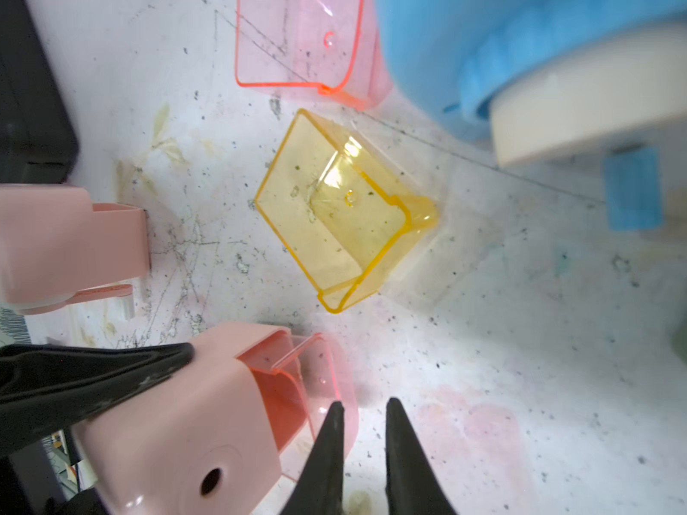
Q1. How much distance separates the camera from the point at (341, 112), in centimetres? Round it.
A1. Approximately 13 centimetres.

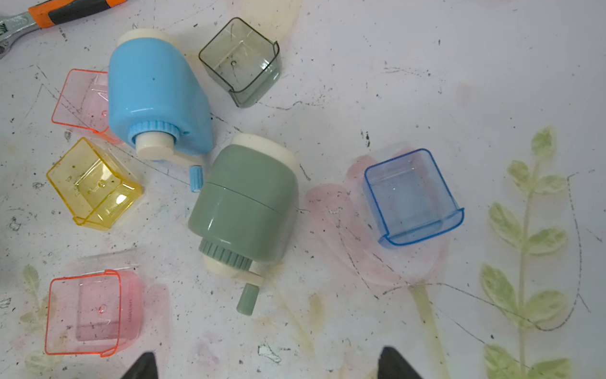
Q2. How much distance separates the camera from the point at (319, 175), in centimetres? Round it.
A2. Approximately 27 centimetres.

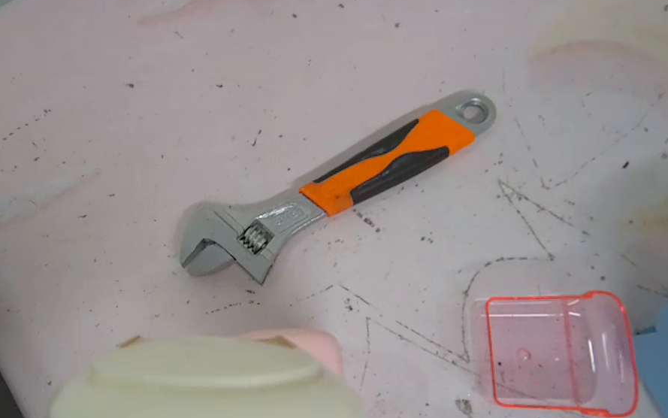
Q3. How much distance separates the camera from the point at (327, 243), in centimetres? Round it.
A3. Approximately 31 centimetres.

